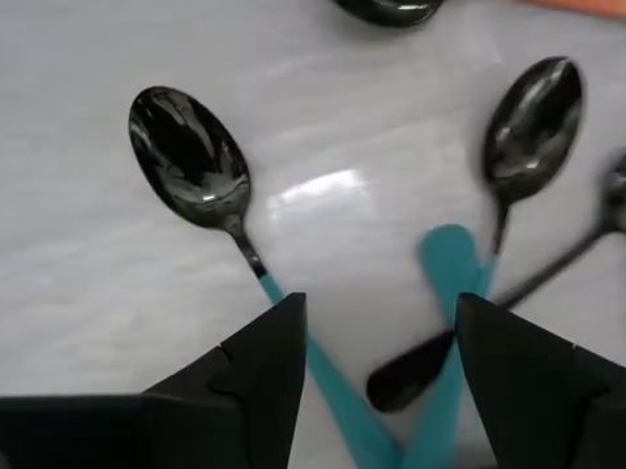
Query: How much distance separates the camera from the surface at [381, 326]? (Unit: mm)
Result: 169 millimeters
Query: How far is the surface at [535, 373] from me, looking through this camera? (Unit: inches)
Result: 2.6 inches
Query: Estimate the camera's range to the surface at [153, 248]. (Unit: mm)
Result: 176 millimeters
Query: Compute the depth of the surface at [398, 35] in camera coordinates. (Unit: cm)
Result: 17.8 centimeters
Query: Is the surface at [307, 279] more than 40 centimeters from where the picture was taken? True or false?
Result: false
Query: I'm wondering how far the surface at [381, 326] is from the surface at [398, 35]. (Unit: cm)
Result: 12.2 centimeters
